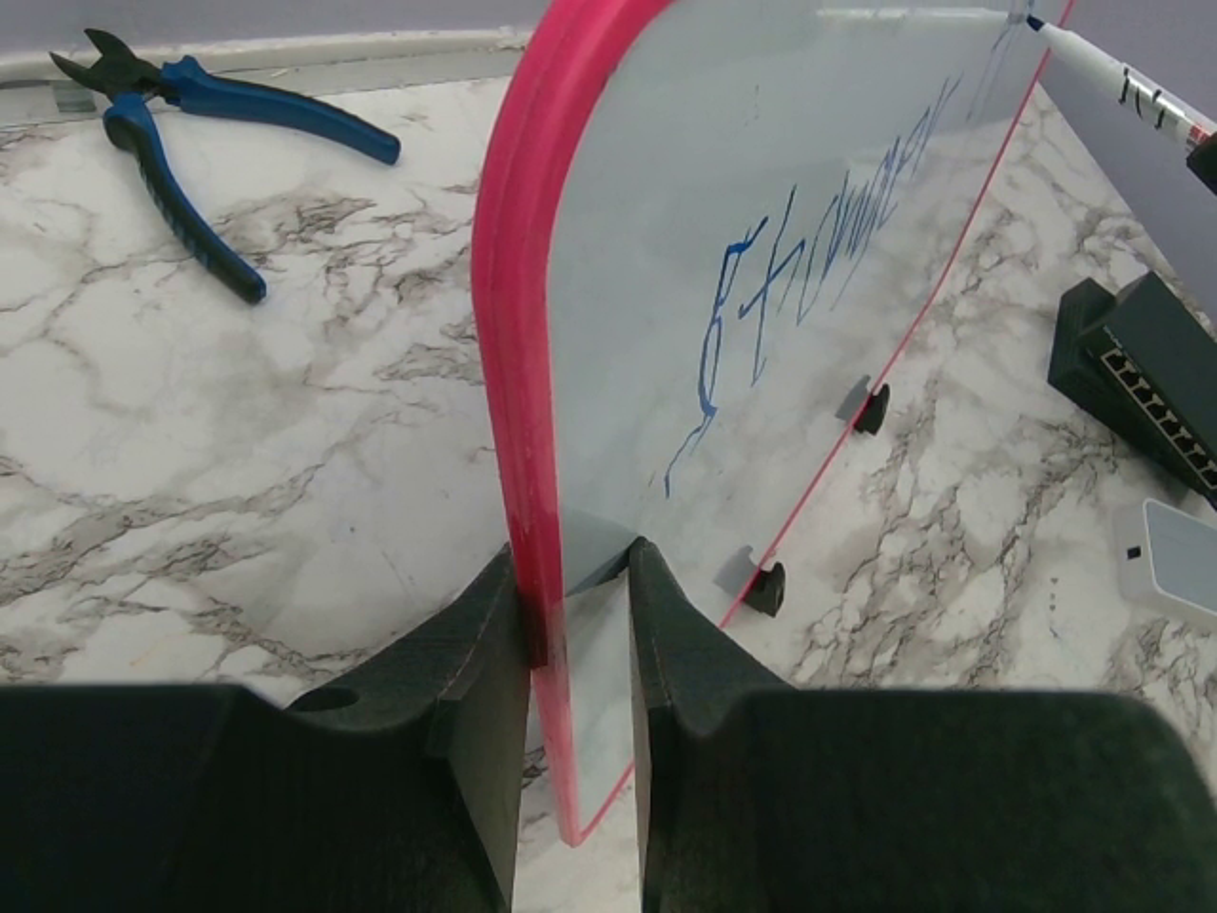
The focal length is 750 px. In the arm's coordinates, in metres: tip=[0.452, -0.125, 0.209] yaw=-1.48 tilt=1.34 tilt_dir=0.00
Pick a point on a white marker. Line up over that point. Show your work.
White marker: at (1138, 94)
Spot straight below the gripper: (581, 560)
Error right in the picture ≈ 0.183 m
Error up in the picture ≈ 0.175 m
Picture right, in the arm's axes = (cos(yaw), sin(yaw)) = (cos(-1.48), sin(-1.48)) = (0.091, -0.996)
Picture up, in the arm's axes = (-sin(yaw), cos(yaw)) = (0.996, 0.091)
Move = error right × picture right + error up × picture up = 0.183 × (0.091, -0.996) + 0.175 × (0.996, 0.091) = (0.191, -0.166) m
Target = tip + move = (0.452, -0.125) + (0.191, -0.166) = (0.643, -0.291) m
Length of the move = √(0.191² + (-0.166)²) = 0.253 m
Already lined up (within 0.02 m)? 0.253 ≥ 0.02, so no
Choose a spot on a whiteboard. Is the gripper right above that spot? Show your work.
Whiteboard: at (733, 189)
Spot straight below the gripper: (581, 560)
Error right in the picture ≈ -0.002 m
Error up in the picture ≈ 0.031 m
Picture right, in the arm's axes = (cos(yaw), sin(yaw)) = (cos(-1.48), sin(-1.48)) = (0.091, -0.996)
Picture up, in the arm's axes = (-sin(yaw), cos(yaw)) = (0.996, 0.091)
Move = error right × picture right + error up × picture up = -0.002 × (0.091, -0.996) + 0.031 × (0.996, 0.091) = (0.031, 0.005) m
Target = tip + move = (0.452, -0.125) + (0.031, 0.005) = (0.483, -0.120) m
Length of the move = √(0.031² + 0.005²) = 0.031 m
Lined up (within 0.02 m)? 0.031 ≥ 0.02, so no
